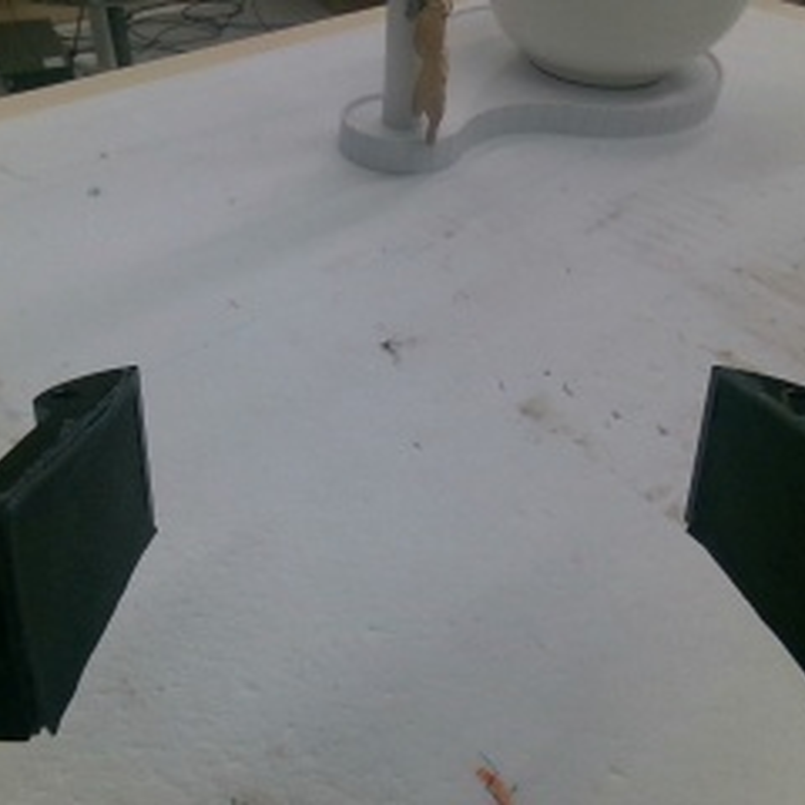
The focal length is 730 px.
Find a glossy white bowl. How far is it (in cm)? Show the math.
Position in the image: (608, 41)
Edge pixels: (514, 43), (716, 43)
Apparent size = 716 − 514 = 202 px
Actual size ≈ 9.6 cm
Depth = focal length × actual size ÷ apparent size = 730 × 9.6 ÷ 202 = 34.7 cm
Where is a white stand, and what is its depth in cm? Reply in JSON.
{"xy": [511, 98], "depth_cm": 36.5}
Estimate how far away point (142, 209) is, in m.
0.300
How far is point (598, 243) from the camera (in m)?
0.296
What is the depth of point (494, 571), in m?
0.181
